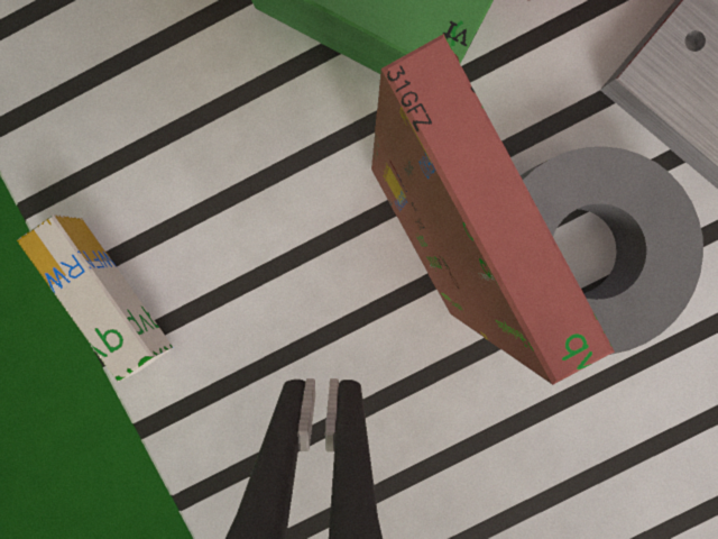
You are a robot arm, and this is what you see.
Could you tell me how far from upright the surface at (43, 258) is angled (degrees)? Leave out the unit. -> 90
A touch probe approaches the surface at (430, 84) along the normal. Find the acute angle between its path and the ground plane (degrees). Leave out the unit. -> 90
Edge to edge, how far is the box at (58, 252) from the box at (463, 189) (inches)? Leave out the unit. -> 3.8
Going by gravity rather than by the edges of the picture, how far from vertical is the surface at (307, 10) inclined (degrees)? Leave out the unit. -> 0
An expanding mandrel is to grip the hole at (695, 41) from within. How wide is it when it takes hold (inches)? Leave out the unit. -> 0.3
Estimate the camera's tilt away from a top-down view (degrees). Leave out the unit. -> 2
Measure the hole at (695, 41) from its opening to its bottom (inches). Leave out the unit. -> 0.2
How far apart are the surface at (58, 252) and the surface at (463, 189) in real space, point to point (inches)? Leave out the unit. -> 5.7
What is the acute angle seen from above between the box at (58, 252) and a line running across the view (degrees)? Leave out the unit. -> 55
